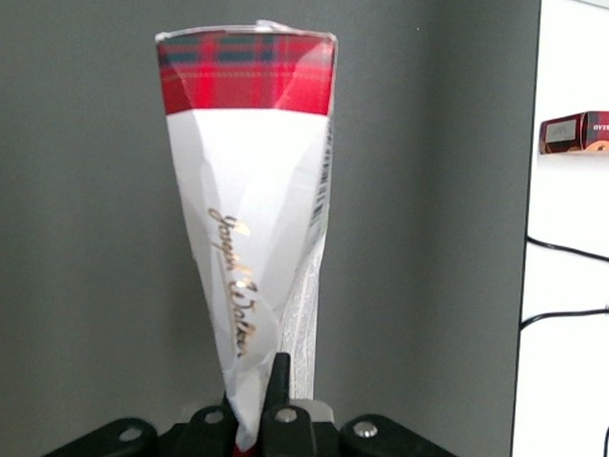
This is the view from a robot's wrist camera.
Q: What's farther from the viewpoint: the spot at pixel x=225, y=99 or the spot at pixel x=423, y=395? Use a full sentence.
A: Of the spot at pixel x=225, y=99 and the spot at pixel x=423, y=395, the one with the larger depth is the spot at pixel x=423, y=395.
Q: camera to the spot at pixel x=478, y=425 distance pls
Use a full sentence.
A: The depth of the spot at pixel x=478, y=425 is 0.581 m.
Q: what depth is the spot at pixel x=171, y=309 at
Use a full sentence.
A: The scene depth at the spot at pixel x=171, y=309 is 0.542 m.
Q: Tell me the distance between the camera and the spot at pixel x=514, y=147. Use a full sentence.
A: Judging by eye, the spot at pixel x=514, y=147 is 0.553 m from the camera.
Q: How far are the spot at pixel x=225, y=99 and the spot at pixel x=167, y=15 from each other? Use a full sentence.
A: Going straight from the spot at pixel x=225, y=99 to the spot at pixel x=167, y=15 covers 0.467 m.
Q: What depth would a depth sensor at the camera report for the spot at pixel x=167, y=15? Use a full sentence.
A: The scene depth at the spot at pixel x=167, y=15 is 0.513 m.
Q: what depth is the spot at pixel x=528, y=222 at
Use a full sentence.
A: The spot at pixel x=528, y=222 is at a depth of 0.566 m.
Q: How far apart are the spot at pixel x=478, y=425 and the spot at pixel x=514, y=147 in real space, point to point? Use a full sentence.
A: The vector from the spot at pixel x=478, y=425 to the spot at pixel x=514, y=147 has a length of 0.328 m.
